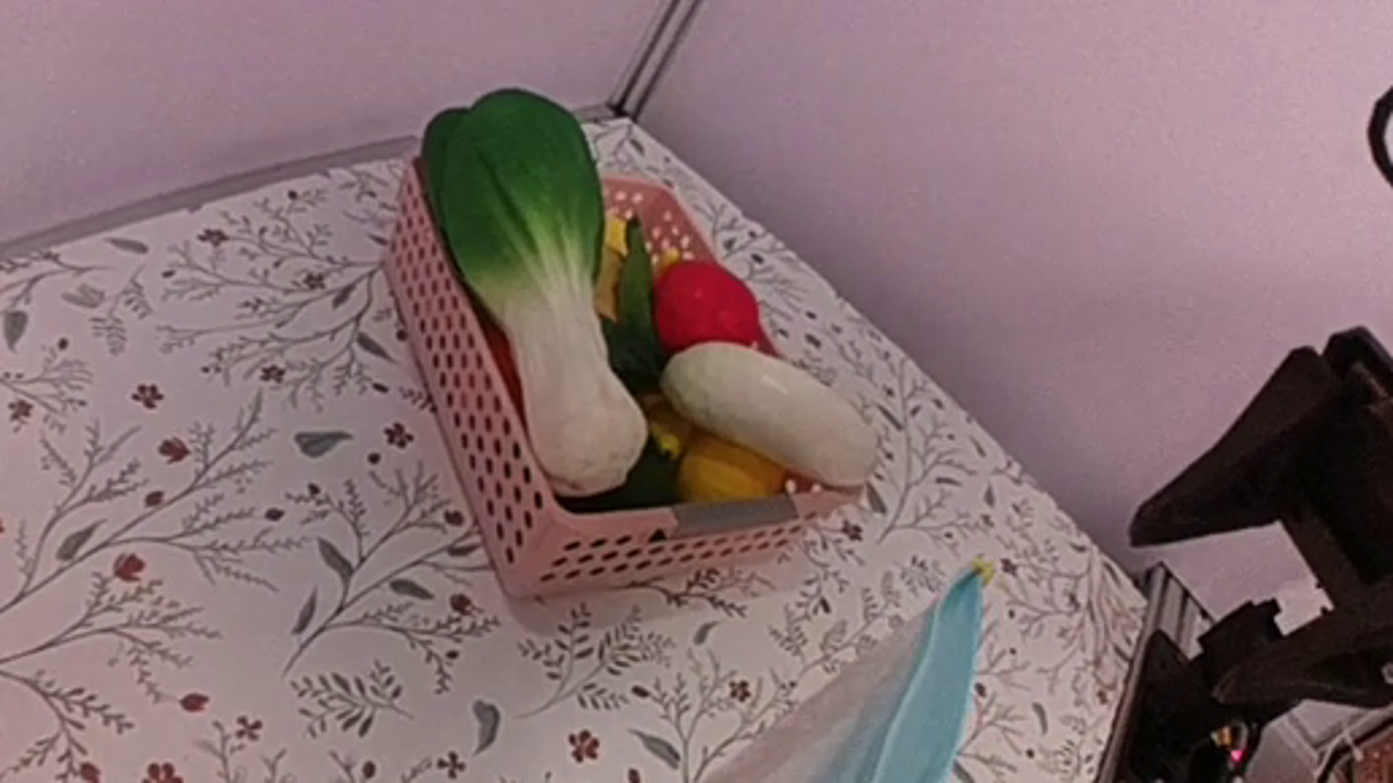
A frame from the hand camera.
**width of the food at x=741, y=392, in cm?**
Just about 5.1 cm.

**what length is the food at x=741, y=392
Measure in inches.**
I'd guess 4.9 in.

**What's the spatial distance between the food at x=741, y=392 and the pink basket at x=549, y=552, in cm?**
13.9 cm or so.

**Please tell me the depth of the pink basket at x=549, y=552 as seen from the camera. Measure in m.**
Roughly 0.436 m.

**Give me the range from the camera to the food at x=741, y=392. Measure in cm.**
Roughly 49.2 cm from the viewpoint.

